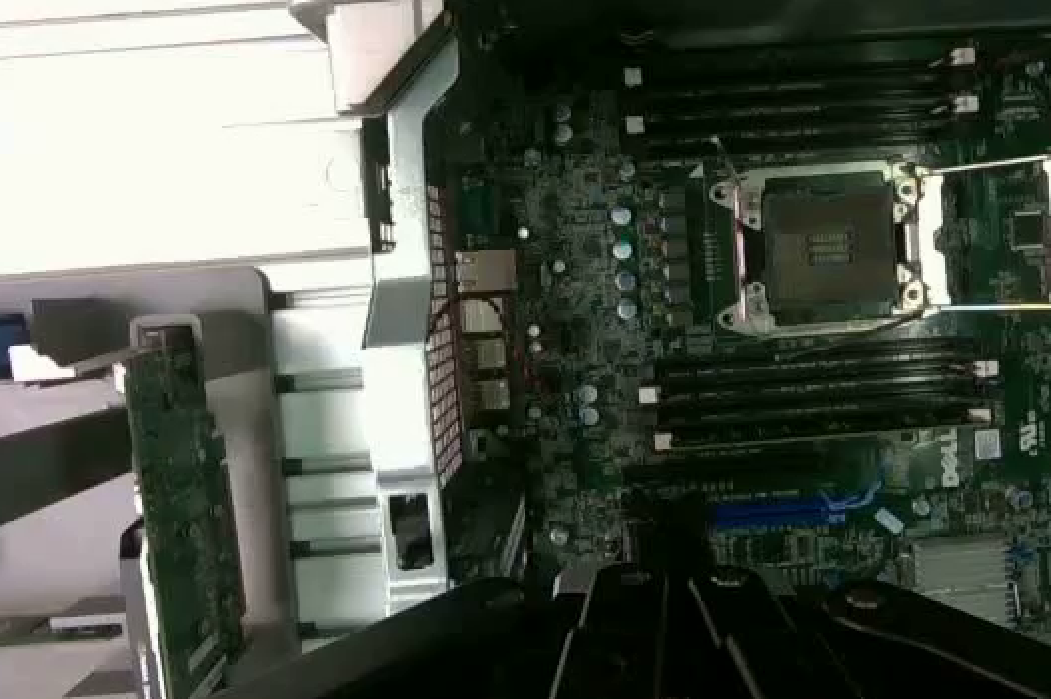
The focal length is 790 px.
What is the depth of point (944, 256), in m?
0.34
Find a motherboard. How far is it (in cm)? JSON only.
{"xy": [814, 292], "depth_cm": 35.0}
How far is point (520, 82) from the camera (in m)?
0.35
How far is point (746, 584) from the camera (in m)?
0.11
